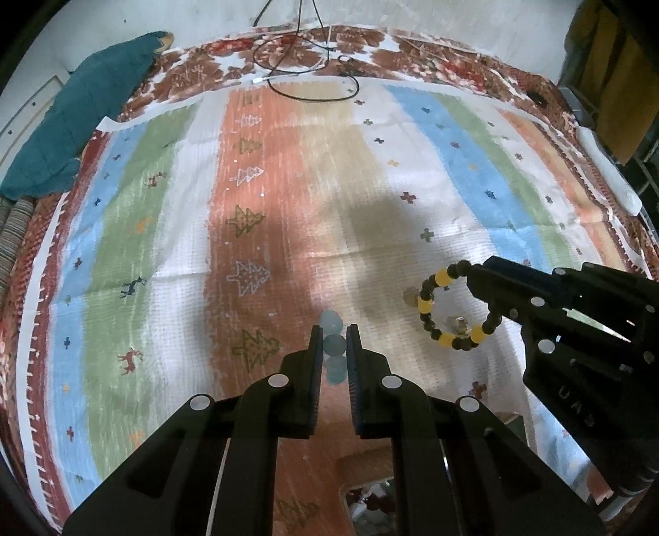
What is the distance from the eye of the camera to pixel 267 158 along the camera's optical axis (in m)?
0.29

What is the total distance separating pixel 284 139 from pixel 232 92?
219 mm

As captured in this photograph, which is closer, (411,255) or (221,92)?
(411,255)

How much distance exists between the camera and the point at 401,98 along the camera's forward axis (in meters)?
0.40

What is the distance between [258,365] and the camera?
0.19m

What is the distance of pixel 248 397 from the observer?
2.68 inches

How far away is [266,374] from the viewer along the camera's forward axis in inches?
7.28

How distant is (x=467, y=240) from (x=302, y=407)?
0.26 metres

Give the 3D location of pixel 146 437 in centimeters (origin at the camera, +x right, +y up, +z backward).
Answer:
(-17.0, -14.9, -14.3)

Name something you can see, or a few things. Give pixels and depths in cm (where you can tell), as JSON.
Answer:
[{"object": "pale blue bead bracelet", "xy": [333, 345]}, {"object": "teal cushion", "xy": [82, 111]}, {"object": "black cable", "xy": [314, 100]}, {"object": "striped cloth", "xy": [268, 206], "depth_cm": 25.9}]

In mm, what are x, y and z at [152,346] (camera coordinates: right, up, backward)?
(-167, -69, -182)

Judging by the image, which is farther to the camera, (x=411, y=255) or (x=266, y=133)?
(x=266, y=133)

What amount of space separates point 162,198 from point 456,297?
35.9cm

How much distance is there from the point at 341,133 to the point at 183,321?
312 mm

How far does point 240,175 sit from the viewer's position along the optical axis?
10.83 inches

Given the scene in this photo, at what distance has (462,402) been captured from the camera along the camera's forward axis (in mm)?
64

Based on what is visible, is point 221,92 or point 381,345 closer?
point 381,345

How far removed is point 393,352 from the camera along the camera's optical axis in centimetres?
20.6
